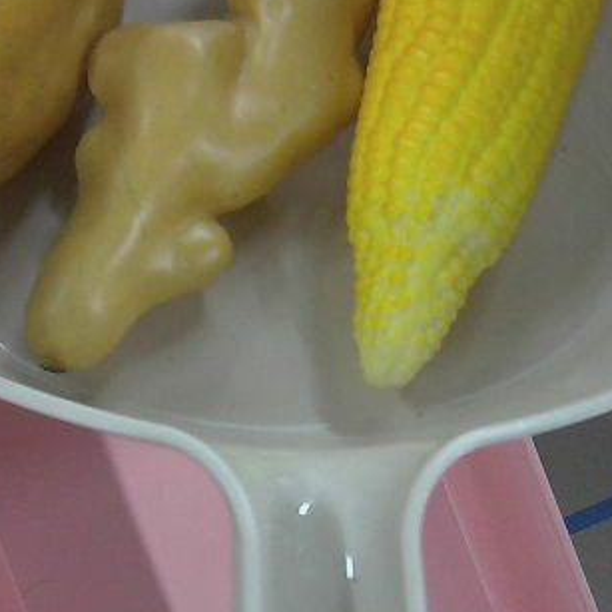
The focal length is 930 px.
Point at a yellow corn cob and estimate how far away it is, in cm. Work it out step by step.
Location: (491, 6)
Edge pixels: (359, 115), (543, 168)
Span in pixels = √((543 - 359)² + (168 - 115)²) = 191 px
Real span ≈ 4.1 cm
Depth = focal length · real span / span in pixels = 930 · 4.1 / 191 = 20.0 cm
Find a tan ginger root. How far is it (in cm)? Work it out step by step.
Location: (220, 104)
Edge pixels: (94, 53), (261, 196)
Span in pixels = √((261 - 94)² + (196 - 53)²) = 220 px
Real span ≈ 4.2 cm
Depth = focal length · real span / span in pixels = 930 · 4.2 / 220 = 17.8 cm
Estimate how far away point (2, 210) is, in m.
0.19
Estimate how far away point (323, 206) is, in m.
0.20
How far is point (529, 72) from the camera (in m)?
0.19
